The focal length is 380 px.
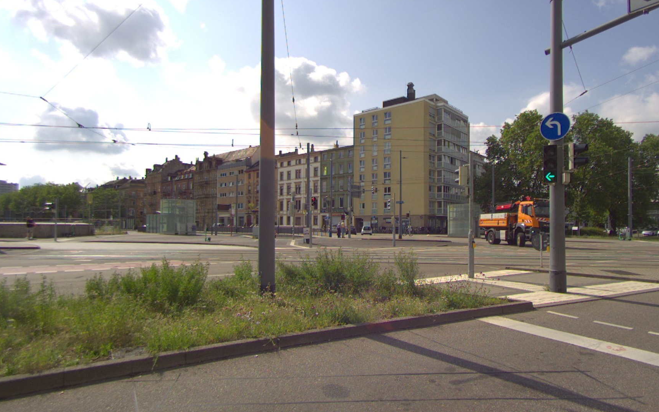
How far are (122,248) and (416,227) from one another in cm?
5283

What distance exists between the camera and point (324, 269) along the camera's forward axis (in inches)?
298

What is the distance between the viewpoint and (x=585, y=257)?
16.7 metres

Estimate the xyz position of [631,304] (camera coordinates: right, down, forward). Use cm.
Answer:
(558, 174, 691)

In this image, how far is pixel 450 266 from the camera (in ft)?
43.1

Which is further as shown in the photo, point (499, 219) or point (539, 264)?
point (499, 219)

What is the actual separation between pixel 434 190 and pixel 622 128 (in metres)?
37.1

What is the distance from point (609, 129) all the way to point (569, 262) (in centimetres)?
6172

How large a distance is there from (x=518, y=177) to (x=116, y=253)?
64.1 meters

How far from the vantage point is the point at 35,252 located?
53.9 feet

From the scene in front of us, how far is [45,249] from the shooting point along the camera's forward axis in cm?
1796

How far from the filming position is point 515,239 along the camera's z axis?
29.2 meters

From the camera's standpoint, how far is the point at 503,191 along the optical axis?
64896 millimetres

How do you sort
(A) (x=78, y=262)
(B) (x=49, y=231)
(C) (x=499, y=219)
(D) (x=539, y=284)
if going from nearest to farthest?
(D) (x=539, y=284)
(A) (x=78, y=262)
(C) (x=499, y=219)
(B) (x=49, y=231)

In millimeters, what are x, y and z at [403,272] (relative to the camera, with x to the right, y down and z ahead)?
(1453, 1246, 7398)

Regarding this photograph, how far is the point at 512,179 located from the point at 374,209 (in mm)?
24563

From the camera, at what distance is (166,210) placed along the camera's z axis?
154ft

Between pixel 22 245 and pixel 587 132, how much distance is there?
72036mm

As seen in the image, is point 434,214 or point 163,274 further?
point 434,214

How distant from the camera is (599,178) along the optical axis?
187 ft

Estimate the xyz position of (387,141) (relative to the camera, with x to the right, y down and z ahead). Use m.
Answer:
(10.99, -11.61, 71.30)

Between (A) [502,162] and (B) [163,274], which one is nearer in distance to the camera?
(B) [163,274]

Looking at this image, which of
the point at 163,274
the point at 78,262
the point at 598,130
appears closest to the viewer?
the point at 163,274
